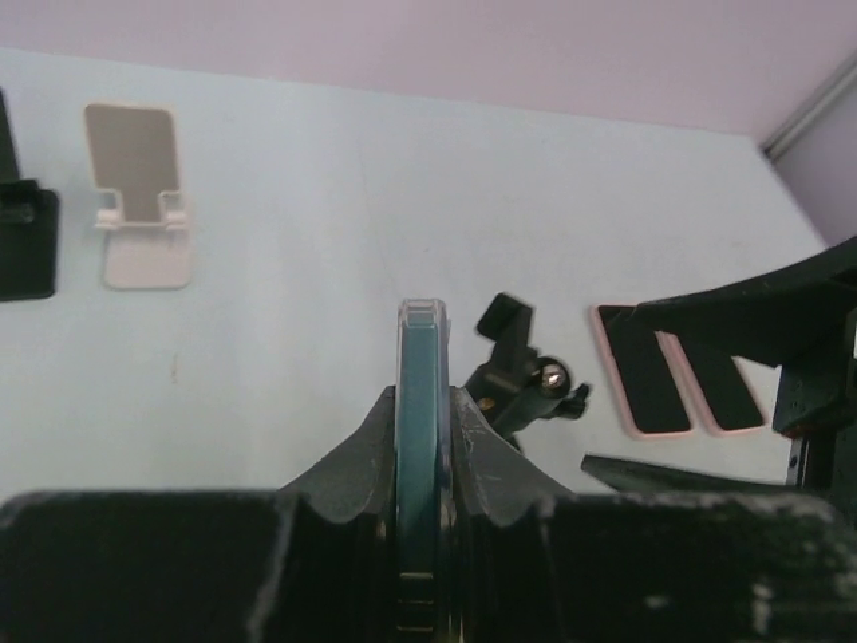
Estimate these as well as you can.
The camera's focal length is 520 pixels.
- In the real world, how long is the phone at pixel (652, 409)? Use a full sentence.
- The span of the phone at pixel (652, 409) along its longest direction is 0.146 m.
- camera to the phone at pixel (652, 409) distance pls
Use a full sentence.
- The picture puts the phone at pixel (652, 409) at a depth of 0.509 m.
